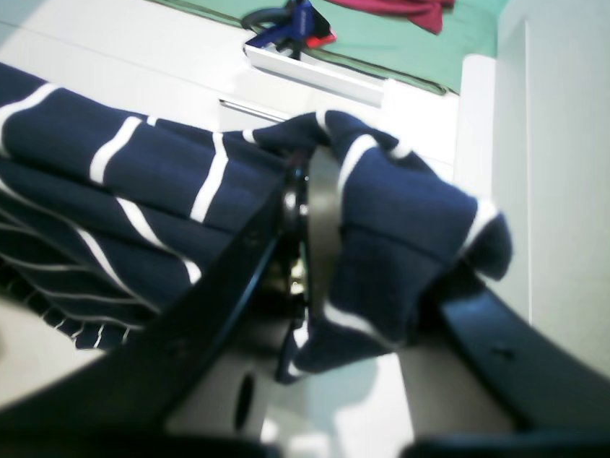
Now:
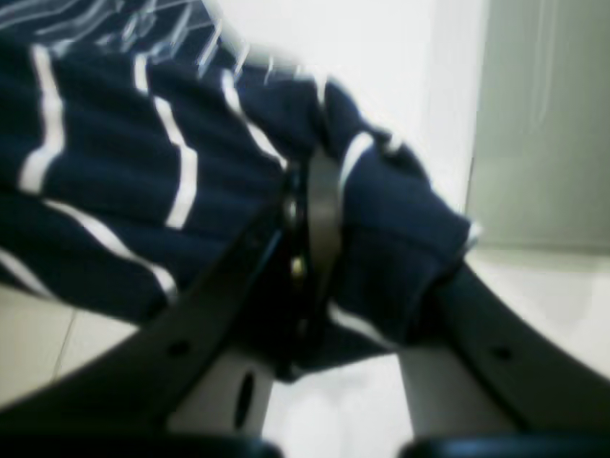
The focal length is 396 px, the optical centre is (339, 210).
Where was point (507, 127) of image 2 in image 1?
hidden
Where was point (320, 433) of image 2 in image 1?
out of view
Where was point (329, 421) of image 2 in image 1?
out of view
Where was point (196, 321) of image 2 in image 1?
on the gripper
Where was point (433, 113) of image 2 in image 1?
hidden
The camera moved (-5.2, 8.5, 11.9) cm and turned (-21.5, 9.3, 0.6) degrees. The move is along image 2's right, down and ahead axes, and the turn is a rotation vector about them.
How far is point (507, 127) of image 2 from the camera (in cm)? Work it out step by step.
Same point in image 1: hidden, so can't triangulate
Estimated depth: about 39.3 cm
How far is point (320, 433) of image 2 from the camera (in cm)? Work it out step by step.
Same point in image 1: out of view, so can't triangulate
Estimated depth: about 35.8 cm
